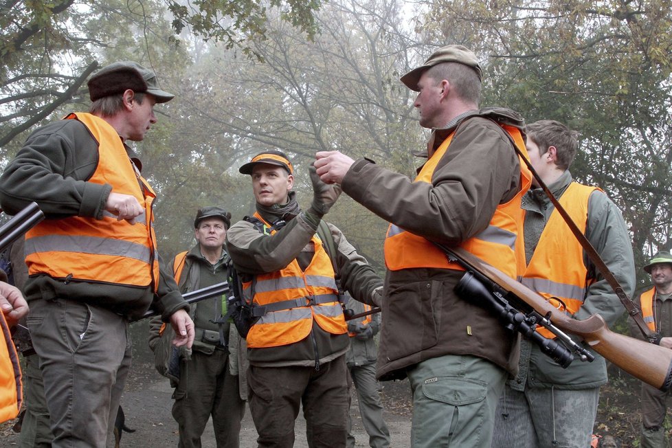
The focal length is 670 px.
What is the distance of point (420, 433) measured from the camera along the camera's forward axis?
109 inches

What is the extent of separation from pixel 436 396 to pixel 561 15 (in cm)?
1077

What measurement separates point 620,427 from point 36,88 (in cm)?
1312

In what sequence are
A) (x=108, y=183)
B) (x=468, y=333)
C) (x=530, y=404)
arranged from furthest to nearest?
(x=530, y=404)
(x=108, y=183)
(x=468, y=333)

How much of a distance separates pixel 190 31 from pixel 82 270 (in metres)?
9.09

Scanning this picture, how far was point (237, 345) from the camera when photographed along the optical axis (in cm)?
580

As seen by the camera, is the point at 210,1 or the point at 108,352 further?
the point at 210,1

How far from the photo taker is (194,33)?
1066cm

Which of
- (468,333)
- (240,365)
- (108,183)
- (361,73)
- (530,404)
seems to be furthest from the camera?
(361,73)

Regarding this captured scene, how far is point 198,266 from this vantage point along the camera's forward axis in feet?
21.5

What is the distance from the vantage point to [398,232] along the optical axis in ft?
9.92

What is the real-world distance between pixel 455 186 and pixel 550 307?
78cm

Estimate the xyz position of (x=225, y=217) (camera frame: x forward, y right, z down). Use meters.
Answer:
(6.89, -1.13, -0.07)

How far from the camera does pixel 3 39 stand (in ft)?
35.4

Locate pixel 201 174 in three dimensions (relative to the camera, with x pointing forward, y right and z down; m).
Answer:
(22.47, -4.48, -1.64)

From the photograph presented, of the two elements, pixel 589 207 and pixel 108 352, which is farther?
pixel 589 207

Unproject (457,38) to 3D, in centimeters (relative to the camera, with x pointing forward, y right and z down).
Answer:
(1617, 293, -446)

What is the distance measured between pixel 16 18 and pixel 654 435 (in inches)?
434

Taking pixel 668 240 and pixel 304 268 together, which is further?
pixel 668 240

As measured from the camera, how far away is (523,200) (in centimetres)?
419

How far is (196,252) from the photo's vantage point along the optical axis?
260 inches

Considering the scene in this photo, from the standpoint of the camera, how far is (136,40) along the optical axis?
19.2 meters

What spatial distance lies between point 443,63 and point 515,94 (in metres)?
8.91
